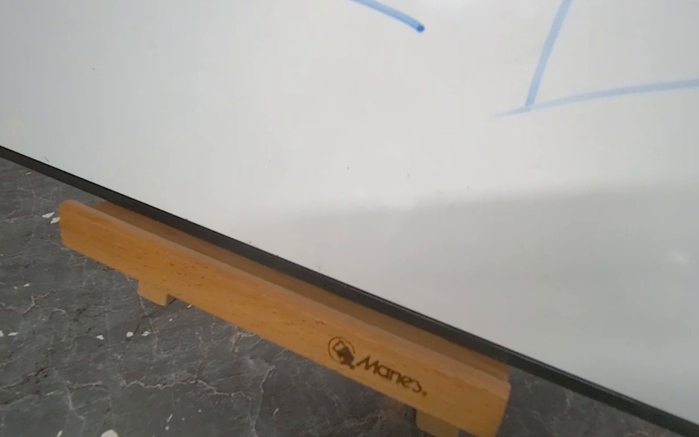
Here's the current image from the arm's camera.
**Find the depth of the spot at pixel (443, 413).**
4.7 in

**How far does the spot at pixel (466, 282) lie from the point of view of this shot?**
5.0 in

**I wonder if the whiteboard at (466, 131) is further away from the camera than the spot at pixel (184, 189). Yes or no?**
no

